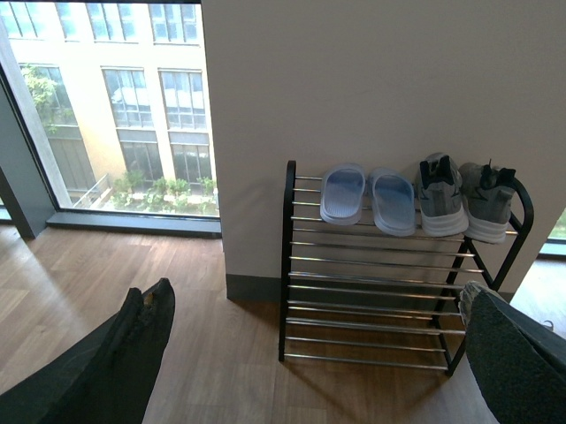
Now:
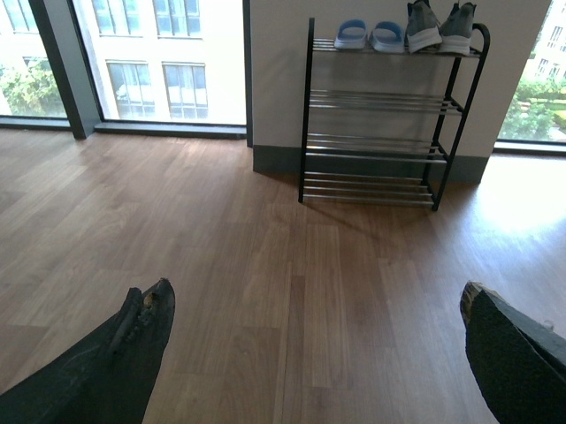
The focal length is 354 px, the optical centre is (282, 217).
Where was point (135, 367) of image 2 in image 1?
on the gripper
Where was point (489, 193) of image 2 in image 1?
hidden
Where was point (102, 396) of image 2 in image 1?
on the gripper
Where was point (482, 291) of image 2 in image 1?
on the gripper
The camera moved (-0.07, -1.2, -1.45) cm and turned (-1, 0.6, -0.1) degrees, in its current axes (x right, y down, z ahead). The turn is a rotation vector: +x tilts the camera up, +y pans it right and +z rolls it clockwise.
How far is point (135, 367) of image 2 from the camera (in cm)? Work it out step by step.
Same point in image 1: it moves with the camera, so can't triangulate
Depth ≈ 7.8 cm
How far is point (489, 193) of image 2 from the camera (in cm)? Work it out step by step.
Same point in image 1: hidden, so can't triangulate
Depth ≈ 127.3 cm
